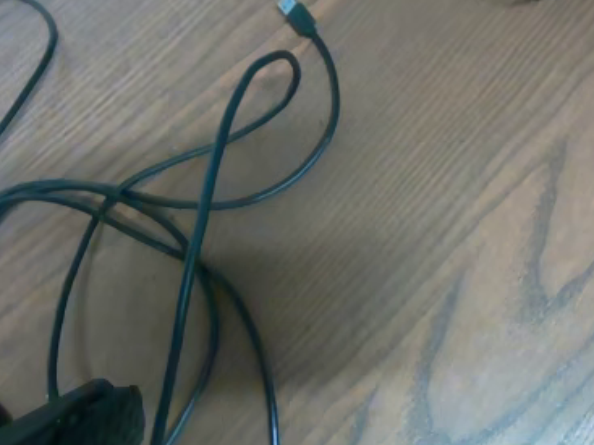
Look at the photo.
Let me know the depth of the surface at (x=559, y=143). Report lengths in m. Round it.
Around 0.31 meters.
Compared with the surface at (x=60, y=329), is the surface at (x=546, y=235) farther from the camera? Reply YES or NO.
NO.
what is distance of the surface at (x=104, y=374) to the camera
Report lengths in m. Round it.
Around 0.32 meters.
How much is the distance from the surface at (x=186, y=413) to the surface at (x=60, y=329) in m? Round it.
Around 0.09 meters.
